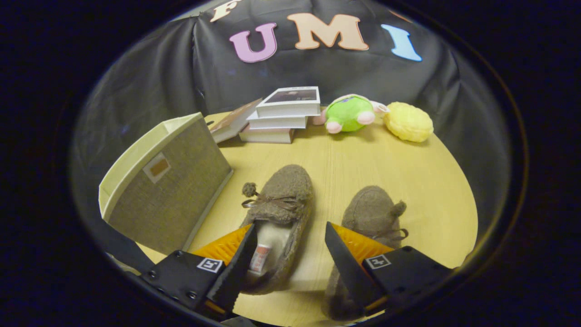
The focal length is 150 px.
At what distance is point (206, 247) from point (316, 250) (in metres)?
0.16

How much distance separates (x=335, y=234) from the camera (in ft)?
0.38

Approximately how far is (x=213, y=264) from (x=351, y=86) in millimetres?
827

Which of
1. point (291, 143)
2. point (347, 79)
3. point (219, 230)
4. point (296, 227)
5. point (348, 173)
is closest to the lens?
point (296, 227)

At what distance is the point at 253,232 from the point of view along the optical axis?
0.13 meters

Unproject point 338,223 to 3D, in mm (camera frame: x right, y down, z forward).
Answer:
(72, 101, 219)

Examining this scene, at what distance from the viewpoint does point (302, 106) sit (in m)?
0.34

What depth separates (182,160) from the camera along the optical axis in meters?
0.19

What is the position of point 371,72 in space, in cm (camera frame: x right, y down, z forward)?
(37.4, -53.2, 49.2)

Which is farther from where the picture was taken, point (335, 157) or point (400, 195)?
point (335, 157)

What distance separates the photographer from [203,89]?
0.73m

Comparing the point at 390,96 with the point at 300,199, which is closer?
the point at 300,199

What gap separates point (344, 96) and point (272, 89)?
20.41 inches

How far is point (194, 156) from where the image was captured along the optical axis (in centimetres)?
21.6

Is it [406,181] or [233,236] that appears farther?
[406,181]

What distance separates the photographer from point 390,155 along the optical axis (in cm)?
31.3

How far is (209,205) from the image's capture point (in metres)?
0.27

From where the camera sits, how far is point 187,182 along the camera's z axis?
208 millimetres

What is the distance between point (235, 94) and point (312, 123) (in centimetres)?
63.7

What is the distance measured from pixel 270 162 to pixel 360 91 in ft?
2.05

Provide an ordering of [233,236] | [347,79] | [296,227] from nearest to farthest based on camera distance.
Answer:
[233,236] < [296,227] < [347,79]

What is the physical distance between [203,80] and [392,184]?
3.762 ft

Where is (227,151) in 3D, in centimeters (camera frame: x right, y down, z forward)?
(-19.7, -6.1, 40.6)
